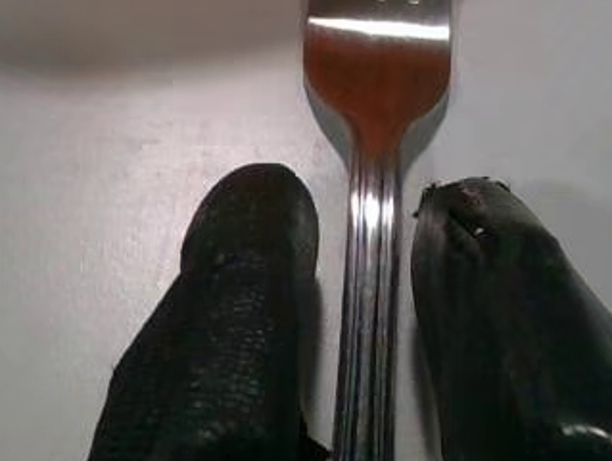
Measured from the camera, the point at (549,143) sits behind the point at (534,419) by 4.9 cm.
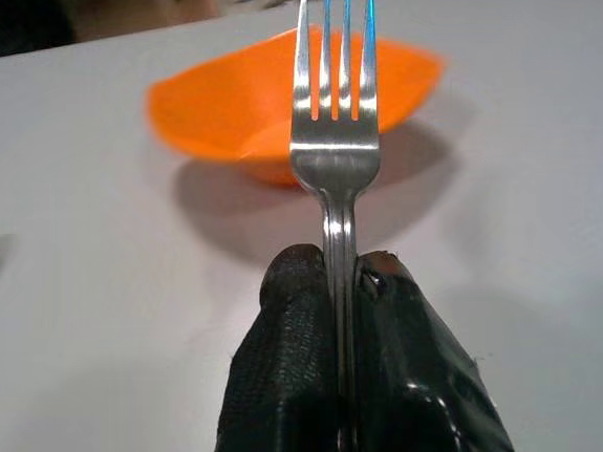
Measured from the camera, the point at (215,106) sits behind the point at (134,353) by 10.5 cm.
